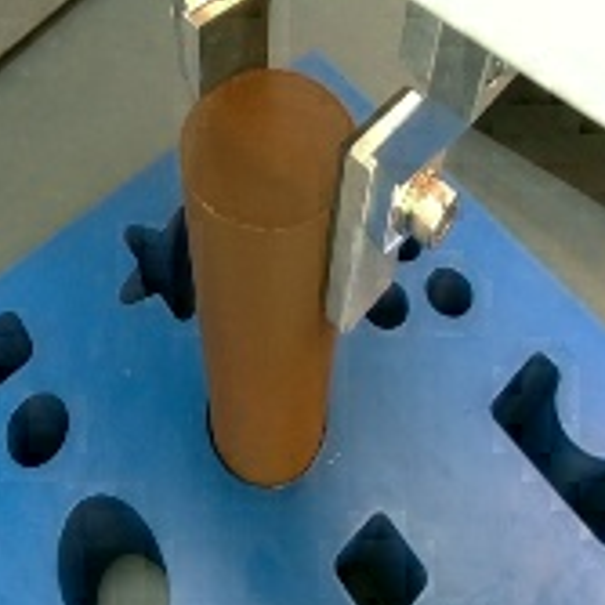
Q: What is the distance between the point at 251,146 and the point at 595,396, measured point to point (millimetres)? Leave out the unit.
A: 151
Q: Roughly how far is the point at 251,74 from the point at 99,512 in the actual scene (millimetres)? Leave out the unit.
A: 123
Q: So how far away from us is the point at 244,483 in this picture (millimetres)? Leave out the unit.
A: 189
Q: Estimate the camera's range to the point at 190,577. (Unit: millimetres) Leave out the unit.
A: 174
